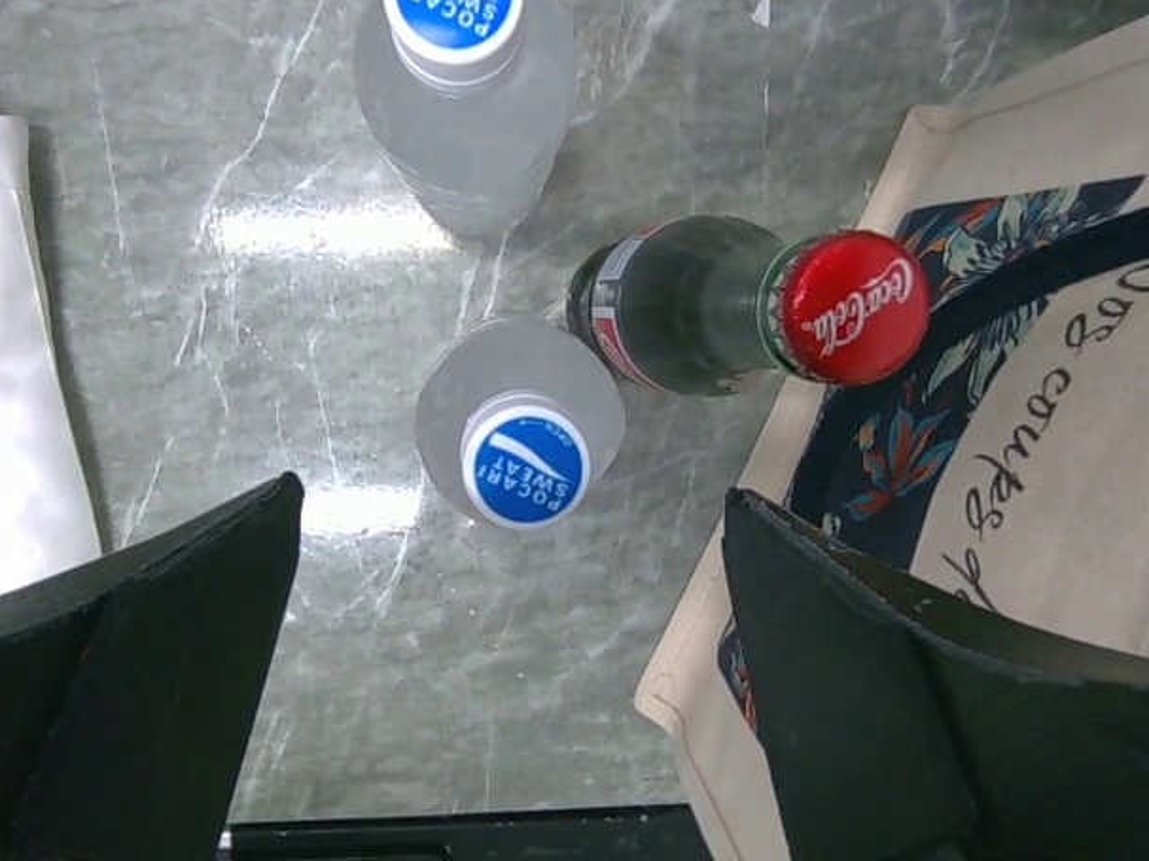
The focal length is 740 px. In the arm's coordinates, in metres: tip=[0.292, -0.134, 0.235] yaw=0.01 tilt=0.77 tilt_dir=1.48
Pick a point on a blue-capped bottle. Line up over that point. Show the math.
Blue-capped bottle: pixel (464, 48)
Spot straight below the gripper: (507, 480)
Gap right in the picture ≈ -0.009 m
Gap up in the picture ≈ 0.092 m
Picture right, in the arm's axes = (cos(yaw), sin(yaw)) = (cos(0.01), sin(0.01)) = (1.000, 0.010)
Picture up, in the arm's axes = (-sin(yaw), cos(yaw)) = (-0.010, 1.000)
Move = gap right · picture right + gap up · picture up = -0.009 · (1.000, 0.010) + 0.092 · (-0.010, 1.000) = (-0.010, 0.092) m
New position = tip + move = (0.292, -0.134) + (-0.010, 0.092) = (0.282, -0.042) m
Length of the move = √((-0.010)² + 0.092²) = 0.093 m
Lined up before the move (within 0.02 m)? 0.093 ≥ 0.02, so no
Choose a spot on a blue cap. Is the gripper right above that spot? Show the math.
Blue cap: pixel (453, 4)
Spot straight below the gripper: (507, 480)
Gap right in the picture ≈ -0.012 m
Gap up in the picture ≈ 0.101 m
Picture right, in the arm's axes = (cos(yaw), sin(yaw)) = (cos(0.01), sin(0.01)) = (1.000, 0.010)
Picture up, in the arm's axes = (-sin(yaw), cos(yaw)) = (-0.010, 1.000)
Move = gap right · picture right + gap up · picture up = -0.012 · (1.000, 0.010) + 0.101 · (-0.010, 1.000) = (-0.013, 0.101) m
New position = tip + move = (0.292, -0.134) + (-0.013, 0.101) = (0.279, -0.033) m
Length of the move = √((-0.013)² + 0.101²) = 0.102 m
Lined up (within 0.02 m)? 0.102 ≥ 0.02, so no
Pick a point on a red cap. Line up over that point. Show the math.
Red cap: pixel (856, 294)
Spot straight below the gripper: (507, 480)
Gap right in the picture ≈ 0.058 m
Gap up in the picture ≈ 0.040 m
Picture right, in the arm's axes = (cos(yaw), sin(yaw)) = (cos(0.01), sin(0.01)) = (1.000, 0.010)
Picture up, in the arm's axes = (-sin(yaw), cos(yaw)) = (-0.010, 1.000)
Move = gap right · picture right + gap up · picture up = 0.058 · (1.000, 0.010) + 0.040 · (-0.010, 1.000) = (0.058, 0.041) m
New position = tip + move = (0.292, -0.134) + (0.058, 0.041) = (0.350, -0.093) m
Length of the move = √(0.058² + 0.041²) = 0.071 m
Lined up before the move (within 0.02 m)? 0.071 ≥ 0.02, so no
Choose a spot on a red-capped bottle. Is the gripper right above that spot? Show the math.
Red-capped bottle: pixel (691, 303)
Spot straight below the gripper: (507, 480)
Gap right in the picture ≈ 0.045 m
Gap up in the picture ≈ 0.041 m
Picture right, in the arm's axes = (cos(yaw), sin(yaw)) = (cos(0.01), sin(0.01)) = (1.000, 0.010)
Picture up, in the arm's axes = (-sin(yaw), cos(yaw)) = (-0.010, 1.000)
Move = gap right · picture right + gap up · picture up = 0.045 · (1.000, 0.010) + 0.041 · (-0.010, 1.000) = (0.045, 0.041) m
New position = tip + move = (0.292, -0.134) + (0.045, 0.041) = (0.337, -0.093) m
Length of the move = √(0.045² + 0.041²) = 0.061 m
Lined up (within 0.02 m)? 0.061 ≥ 0.02, so no
